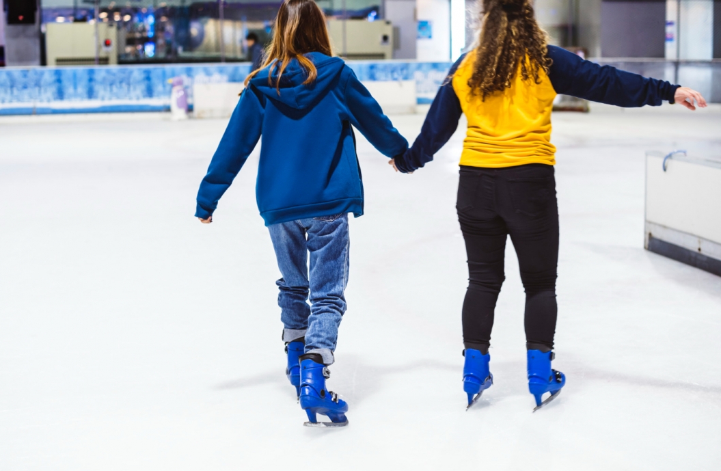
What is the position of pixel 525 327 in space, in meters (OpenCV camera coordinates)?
(0.53, 0.29, 2.55)

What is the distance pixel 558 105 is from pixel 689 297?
43.2ft

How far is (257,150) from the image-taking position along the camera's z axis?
33.2 feet

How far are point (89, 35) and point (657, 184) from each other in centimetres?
1693

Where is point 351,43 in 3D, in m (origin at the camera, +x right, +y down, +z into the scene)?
(-0.22, -4.80, 19.78)

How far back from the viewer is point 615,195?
6634 mm

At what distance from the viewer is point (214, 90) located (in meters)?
15.2

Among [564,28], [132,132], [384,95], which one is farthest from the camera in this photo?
[564,28]

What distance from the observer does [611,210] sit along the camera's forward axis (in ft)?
19.9

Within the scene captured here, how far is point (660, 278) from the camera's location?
423cm

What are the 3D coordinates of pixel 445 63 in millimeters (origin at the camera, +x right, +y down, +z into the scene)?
(1806, -3670, 16876)

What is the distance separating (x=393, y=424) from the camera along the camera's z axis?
2.47 m

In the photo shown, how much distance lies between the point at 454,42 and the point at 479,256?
19059 mm

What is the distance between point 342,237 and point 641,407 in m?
1.12

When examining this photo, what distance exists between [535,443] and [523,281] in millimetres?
504

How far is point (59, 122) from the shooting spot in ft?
48.9

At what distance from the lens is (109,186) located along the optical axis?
24.6ft

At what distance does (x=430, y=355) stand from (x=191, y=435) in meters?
1.06

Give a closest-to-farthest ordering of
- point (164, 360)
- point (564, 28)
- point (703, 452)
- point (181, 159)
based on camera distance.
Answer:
point (703, 452) < point (164, 360) < point (181, 159) < point (564, 28)

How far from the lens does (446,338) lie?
10.9 feet

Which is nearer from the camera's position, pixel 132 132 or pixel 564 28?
pixel 132 132

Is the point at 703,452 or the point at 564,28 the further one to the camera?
the point at 564,28

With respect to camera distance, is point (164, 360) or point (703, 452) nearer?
point (703, 452)
